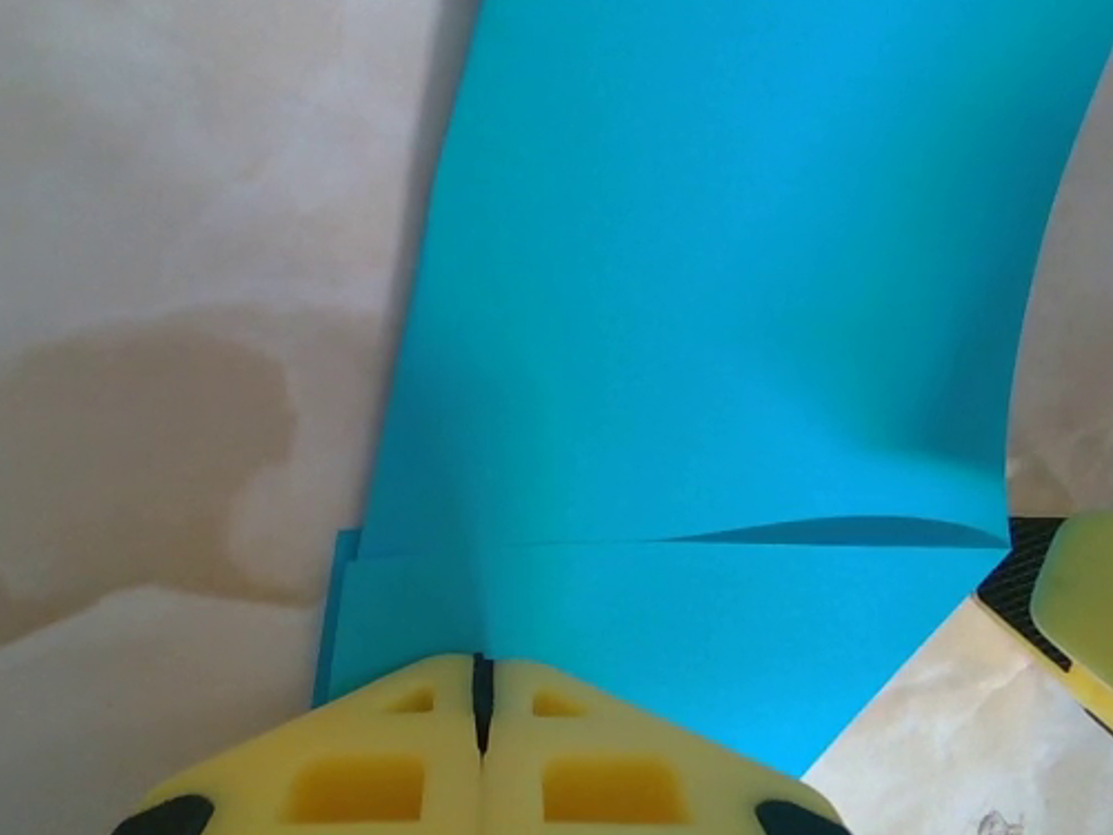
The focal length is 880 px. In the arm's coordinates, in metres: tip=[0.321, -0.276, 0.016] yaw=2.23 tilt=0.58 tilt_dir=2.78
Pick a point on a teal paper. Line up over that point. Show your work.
Teal paper: pixel (780, 85)
Going straight down, the gripper lands at: (472, 695)
Error right in the image ≈ 0.039 m
Error up in the image ≈ 0.067 m
Image right, in the arm's axes = (cos(yaw), sin(yaw)) = (cos(2.23), sin(2.23)) = (-0.612, 0.790)
Image up, in the arm's axes = (-sin(yaw), cos(yaw)) = (-0.790, -0.612)
Move = error right × image right + error up × image up = 0.039 × (-0.612, 0.790) + 0.067 × (-0.790, -0.612) = (-0.077, -0.010) m
Target = tip + move = (0.321, -0.276) + (-0.077, -0.010) = (0.244, -0.286) m
Length of the move = √((-0.077)² + (-0.010)²) = 0.078 m
Lined up before the move (within 0.02 m)? 0.078 ≥ 0.02, so no
